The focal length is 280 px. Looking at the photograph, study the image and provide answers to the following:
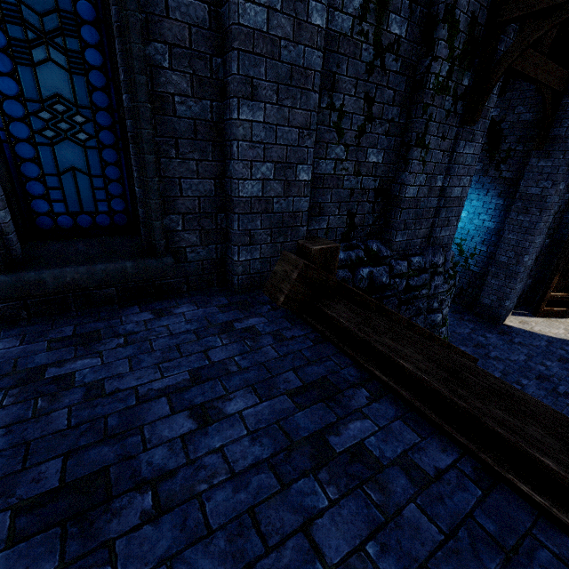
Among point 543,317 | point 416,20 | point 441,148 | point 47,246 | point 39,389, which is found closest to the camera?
point 39,389

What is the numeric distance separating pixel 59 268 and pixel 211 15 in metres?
2.70

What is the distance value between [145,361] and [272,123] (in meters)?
2.64

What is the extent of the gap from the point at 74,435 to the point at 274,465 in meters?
1.19

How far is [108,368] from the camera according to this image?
2207 millimetres

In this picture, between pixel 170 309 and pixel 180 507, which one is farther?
pixel 170 309

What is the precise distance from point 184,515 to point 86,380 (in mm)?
1285

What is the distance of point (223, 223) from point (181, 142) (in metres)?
0.95

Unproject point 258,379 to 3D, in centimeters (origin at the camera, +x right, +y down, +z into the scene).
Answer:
(-20, 73, 220)

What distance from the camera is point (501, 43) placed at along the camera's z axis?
14.6 ft

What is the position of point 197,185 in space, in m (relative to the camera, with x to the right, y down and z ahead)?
(-0.95, -1.09, 3.13)

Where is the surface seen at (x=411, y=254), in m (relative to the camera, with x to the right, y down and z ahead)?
(2.33, -0.55, 5.24)

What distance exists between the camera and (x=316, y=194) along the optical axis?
13.1ft

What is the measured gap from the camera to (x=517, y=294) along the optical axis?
9320 mm

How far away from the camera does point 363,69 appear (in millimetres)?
3680

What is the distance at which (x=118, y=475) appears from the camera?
1.49 m

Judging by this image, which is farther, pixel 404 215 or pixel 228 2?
pixel 404 215

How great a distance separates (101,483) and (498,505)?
2.04 m

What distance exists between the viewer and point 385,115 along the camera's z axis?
4.14 meters

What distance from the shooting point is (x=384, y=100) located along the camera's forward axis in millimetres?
4031

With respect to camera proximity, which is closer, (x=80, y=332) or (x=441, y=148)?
(x=80, y=332)

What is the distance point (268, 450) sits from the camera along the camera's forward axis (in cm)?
167

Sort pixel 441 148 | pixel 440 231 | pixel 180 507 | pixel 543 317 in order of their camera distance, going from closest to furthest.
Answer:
pixel 180 507 → pixel 441 148 → pixel 440 231 → pixel 543 317
